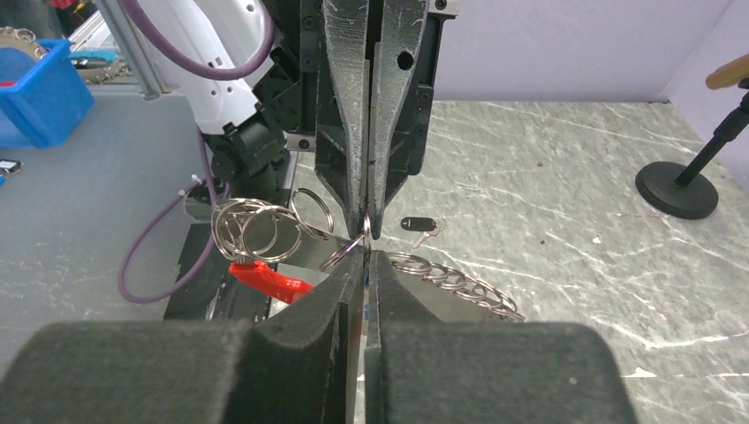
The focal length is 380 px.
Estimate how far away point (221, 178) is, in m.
0.484
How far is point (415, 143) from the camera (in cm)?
21.2
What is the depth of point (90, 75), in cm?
76.5
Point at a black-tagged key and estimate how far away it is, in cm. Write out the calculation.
Pixel: (419, 224)
Edge pixels: (401, 223), (436, 225)
Span in the image = sqrt((436 - 401)**2 + (225 - 223)**2) = 35 px
Actual span ~ 4.9 cm
Depth = focal length * actual span / span in the image = 380 * 4.9 / 35 = 53.2 cm
